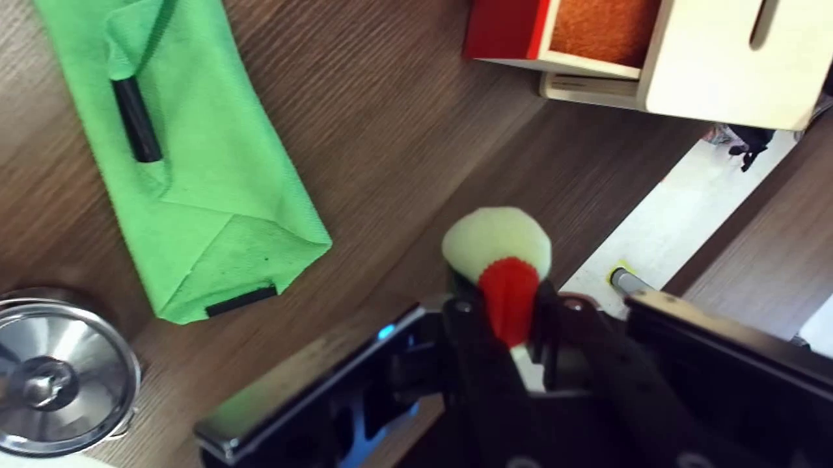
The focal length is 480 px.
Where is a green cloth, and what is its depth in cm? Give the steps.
Pixel: (195, 176)
Edge pixels: (99, 170), (261, 105)
Span in the image = sqrt((261 - 99)**2 + (170 - 105)**2) = 175 px
True span ~ 10.0 cm
Depth = focal length * true span / span in the image = 480 * 10.0 / 175 = 27.4 cm
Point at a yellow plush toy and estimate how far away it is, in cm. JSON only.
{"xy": [498, 238], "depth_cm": 15.6}
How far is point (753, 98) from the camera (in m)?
0.30
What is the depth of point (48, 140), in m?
0.27
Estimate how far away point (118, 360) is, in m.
0.31
